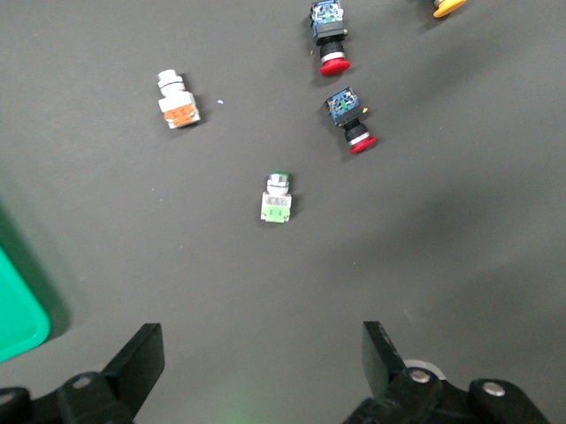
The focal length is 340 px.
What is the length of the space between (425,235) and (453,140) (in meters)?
0.14

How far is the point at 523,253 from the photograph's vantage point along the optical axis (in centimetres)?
50.5

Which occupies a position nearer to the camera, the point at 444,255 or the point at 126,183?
the point at 126,183

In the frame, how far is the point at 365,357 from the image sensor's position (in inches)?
5.80

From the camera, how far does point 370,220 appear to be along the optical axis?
1.578 feet

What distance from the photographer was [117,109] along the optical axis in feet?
1.41

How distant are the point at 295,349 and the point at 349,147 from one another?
0.31 m

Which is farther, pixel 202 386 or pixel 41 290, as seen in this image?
pixel 202 386

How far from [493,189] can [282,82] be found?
1.079 feet

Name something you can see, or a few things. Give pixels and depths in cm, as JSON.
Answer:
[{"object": "green block", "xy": [276, 200], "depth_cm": 44.2}, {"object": "orange block", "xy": [178, 101], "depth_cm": 40.5}]

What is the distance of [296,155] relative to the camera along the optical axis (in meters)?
0.46

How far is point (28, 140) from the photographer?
1.413ft

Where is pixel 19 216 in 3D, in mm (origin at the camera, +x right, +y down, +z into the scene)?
(-354, 1, 450)

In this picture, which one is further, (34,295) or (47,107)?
(34,295)

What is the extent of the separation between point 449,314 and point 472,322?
42 millimetres

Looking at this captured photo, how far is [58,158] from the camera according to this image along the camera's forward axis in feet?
1.44

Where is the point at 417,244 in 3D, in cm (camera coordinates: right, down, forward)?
(19.0, 4.1, 49.2)

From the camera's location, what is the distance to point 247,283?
490 mm
